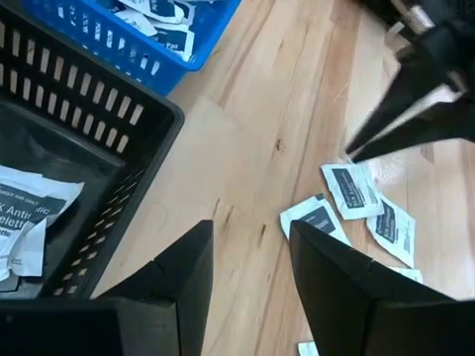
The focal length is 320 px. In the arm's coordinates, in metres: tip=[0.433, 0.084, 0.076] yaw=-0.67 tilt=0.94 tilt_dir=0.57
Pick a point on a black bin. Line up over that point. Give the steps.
Black bin: pixel (75, 109)
Going straight down, the gripper lands at: (182, 285)
Gap right in the picture ≈ -0.071 m
Gap up in the picture ≈ 0.079 m
Picture right, in the arm's axes = (cos(yaw), sin(yaw)) = (cos(-0.67), sin(-0.67)) = (0.784, -0.621)
Picture up, in the arm's axes = (-sin(yaw), cos(yaw)) = (0.621, 0.784)
Move = gap right × picture right + gap up × picture up = -0.071 × (0.784, -0.621) + 0.079 × (0.621, 0.784) = (-0.007, 0.106) m
Target = tip + move = (0.433, 0.084) + (-0.007, 0.106) = (0.426, 0.190) m
Length of the move = √((-0.007)² + 0.106²) = 0.106 m
Lined up before the move (within 0.02 m)? 0.106 ≥ 0.02, so no
